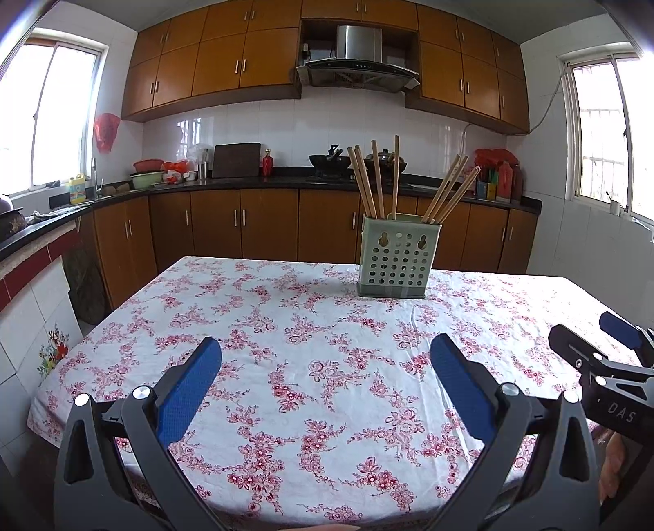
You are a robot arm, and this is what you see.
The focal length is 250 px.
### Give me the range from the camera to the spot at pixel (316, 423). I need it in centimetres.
Approx. 20 cm

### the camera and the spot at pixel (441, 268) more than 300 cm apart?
No

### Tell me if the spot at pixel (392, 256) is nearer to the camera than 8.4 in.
No

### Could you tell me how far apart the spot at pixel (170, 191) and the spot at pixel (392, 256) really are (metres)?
Approx. 1.66 m

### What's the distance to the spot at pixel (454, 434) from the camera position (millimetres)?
Approx. 179 mm

